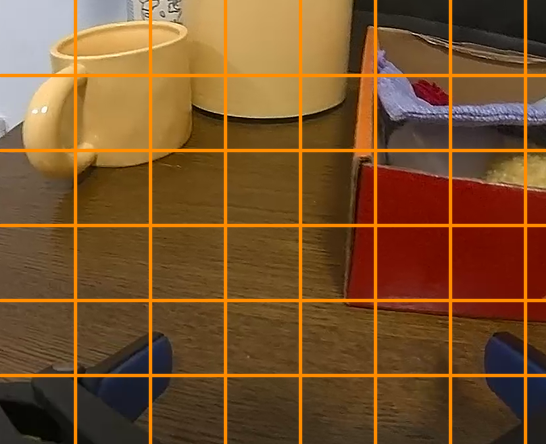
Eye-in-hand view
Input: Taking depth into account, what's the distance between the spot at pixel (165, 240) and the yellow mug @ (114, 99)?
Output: Around 9.9 centimetres.
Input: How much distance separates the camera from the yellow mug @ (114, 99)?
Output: Around 28.2 centimetres.
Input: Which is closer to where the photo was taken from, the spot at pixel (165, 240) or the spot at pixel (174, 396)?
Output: The spot at pixel (174, 396).
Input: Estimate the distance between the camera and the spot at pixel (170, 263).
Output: Around 23.4 centimetres.
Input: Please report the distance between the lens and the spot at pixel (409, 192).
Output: Around 16.7 centimetres.
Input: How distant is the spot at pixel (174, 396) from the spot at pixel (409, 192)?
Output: Around 11.3 centimetres.
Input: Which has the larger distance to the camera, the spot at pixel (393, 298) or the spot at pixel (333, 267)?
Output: The spot at pixel (333, 267).
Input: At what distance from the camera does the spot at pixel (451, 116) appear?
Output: Around 18.2 centimetres.
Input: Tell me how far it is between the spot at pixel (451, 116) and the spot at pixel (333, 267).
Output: Around 9.0 centimetres.
